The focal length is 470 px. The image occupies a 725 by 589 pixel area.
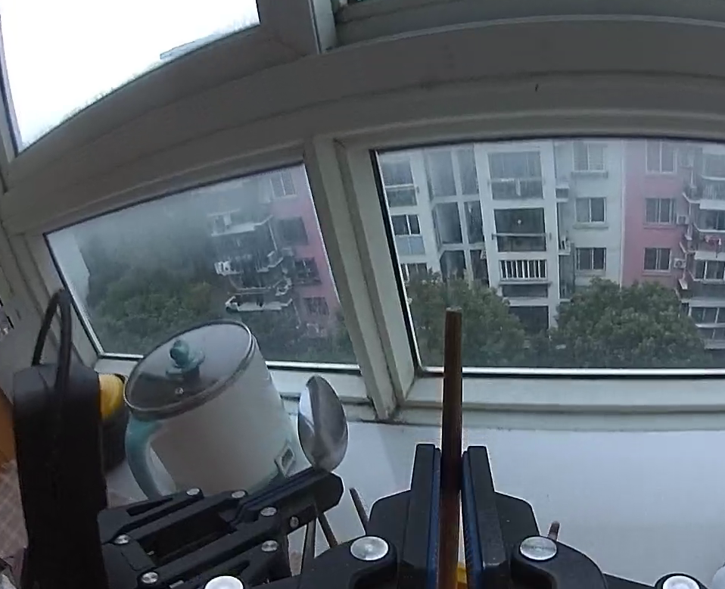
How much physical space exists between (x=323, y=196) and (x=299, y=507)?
1.037ft

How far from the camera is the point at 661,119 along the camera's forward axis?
1.001ft

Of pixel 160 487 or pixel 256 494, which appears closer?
pixel 256 494

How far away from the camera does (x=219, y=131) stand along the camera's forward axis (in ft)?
1.45

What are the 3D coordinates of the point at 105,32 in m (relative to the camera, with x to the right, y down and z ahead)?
(-0.357, -0.349, 0.480)

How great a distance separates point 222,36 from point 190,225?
0.27 m

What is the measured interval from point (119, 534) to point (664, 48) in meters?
0.45

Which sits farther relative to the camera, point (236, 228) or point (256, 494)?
point (236, 228)

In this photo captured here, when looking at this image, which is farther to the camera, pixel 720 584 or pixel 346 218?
pixel 346 218

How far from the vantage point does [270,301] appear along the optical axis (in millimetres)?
629

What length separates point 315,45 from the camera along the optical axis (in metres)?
0.37

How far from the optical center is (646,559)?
0.984 feet

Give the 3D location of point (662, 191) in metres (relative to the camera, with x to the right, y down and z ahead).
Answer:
(0.283, -0.106, 0.374)

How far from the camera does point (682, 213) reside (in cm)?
37.5

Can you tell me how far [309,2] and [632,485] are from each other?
55.1 centimetres

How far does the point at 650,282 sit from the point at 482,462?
1.382 ft

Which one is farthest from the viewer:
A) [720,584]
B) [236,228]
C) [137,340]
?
[137,340]

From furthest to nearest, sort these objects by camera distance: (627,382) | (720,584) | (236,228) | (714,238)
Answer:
(236,228) → (627,382) → (714,238) → (720,584)

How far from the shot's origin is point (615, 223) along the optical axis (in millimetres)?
410

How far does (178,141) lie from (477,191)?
326mm

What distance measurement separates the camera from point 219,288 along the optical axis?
0.65m

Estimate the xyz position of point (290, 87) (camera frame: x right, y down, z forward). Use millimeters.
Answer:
(-70, -188, 393)

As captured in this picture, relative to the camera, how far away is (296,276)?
59.1 centimetres
